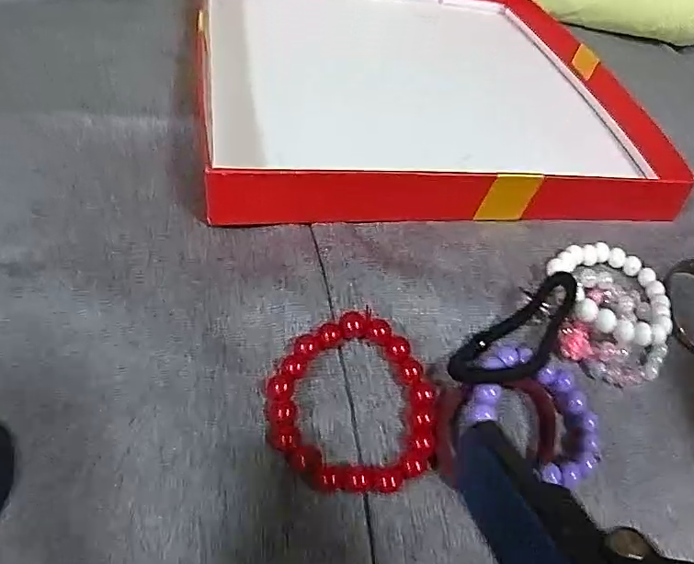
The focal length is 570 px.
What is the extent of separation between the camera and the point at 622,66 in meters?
0.445

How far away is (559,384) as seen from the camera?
20.2cm

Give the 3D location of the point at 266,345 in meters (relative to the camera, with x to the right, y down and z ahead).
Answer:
(-0.028, 0.023, 0.199)

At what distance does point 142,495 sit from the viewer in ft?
0.514

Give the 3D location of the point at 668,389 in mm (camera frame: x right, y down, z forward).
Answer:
(145, 46, 218)

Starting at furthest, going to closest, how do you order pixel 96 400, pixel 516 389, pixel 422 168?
pixel 422 168 → pixel 516 389 → pixel 96 400

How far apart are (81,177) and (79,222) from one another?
0.104 feet

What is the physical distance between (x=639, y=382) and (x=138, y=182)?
24.0cm

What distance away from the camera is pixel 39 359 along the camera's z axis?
17.5 centimetres

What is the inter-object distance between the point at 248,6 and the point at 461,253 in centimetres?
25.4

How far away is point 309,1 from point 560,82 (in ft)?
0.640

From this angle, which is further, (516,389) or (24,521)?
(516,389)

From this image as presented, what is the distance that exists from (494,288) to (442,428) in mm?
73

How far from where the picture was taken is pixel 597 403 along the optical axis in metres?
0.207

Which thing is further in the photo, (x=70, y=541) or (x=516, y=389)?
(x=516, y=389)

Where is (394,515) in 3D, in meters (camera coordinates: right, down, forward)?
(0.018, 0.074, 0.169)

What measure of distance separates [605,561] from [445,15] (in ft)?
1.392

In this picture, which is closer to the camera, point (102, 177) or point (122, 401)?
point (122, 401)

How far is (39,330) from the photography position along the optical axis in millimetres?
182

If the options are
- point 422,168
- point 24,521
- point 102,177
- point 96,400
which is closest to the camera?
point 24,521

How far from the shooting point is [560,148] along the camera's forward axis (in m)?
0.309

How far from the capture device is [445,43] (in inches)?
14.72

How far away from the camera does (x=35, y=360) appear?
0.175 metres
